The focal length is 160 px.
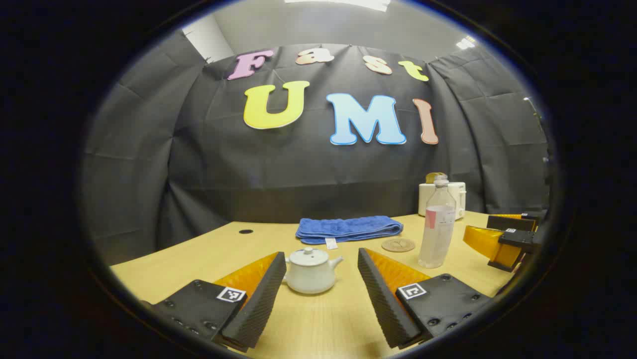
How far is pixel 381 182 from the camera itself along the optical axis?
70.9 cm

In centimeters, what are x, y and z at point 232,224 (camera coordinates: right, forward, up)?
(-43.0, 68.1, -22.2)

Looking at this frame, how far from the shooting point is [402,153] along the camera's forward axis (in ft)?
2.309

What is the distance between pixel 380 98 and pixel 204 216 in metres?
1.198

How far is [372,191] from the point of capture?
0.712 metres

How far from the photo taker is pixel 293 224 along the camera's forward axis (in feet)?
2.305

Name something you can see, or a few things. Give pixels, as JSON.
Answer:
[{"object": "desk", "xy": [319, 324]}]

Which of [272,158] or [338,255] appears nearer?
[338,255]

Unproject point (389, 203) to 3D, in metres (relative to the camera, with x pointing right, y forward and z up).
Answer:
(0.342, 0.716, -0.106)

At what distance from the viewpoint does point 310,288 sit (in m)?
0.197

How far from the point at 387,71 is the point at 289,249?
1.207 meters

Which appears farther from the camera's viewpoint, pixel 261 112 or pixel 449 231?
pixel 261 112

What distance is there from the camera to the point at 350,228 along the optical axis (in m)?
0.518

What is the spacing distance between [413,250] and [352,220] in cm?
30.3

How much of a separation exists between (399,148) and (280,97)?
0.671 meters

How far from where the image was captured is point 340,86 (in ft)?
2.334

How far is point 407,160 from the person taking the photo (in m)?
0.704

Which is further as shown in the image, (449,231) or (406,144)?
(406,144)
